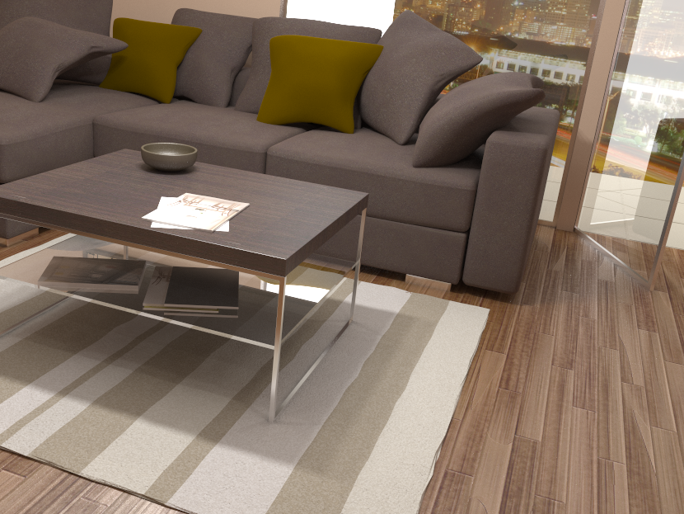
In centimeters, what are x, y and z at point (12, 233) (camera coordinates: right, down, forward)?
(-156, -11, 340)

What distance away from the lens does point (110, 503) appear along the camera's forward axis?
1870 millimetres

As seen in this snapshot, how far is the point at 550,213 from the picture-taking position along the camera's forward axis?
4684mm

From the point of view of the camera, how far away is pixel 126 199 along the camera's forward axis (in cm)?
247

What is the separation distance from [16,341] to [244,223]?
0.97 m

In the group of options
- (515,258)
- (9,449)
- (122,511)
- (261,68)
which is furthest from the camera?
(261,68)

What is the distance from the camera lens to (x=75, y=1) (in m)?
4.61

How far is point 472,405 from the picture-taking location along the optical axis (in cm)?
253

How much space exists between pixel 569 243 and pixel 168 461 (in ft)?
10.0

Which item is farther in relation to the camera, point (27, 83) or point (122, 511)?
point (27, 83)

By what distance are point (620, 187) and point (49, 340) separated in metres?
3.10

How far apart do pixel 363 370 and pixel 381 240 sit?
3.15 ft

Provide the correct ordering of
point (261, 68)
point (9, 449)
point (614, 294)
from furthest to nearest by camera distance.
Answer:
point (261, 68) → point (614, 294) → point (9, 449)

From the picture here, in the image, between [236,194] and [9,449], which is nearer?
[9,449]

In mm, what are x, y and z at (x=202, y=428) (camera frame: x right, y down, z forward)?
(-426, 523, 2213)

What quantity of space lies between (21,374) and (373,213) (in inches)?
67.7

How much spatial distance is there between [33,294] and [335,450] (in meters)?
1.53

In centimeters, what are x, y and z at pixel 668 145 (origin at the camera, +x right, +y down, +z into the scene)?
(162, -55, 370)

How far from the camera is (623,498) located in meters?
2.14

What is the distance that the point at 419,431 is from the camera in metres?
2.33

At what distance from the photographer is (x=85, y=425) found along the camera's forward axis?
2157mm

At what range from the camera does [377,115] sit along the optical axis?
3.91m

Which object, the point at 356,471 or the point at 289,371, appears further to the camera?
the point at 289,371
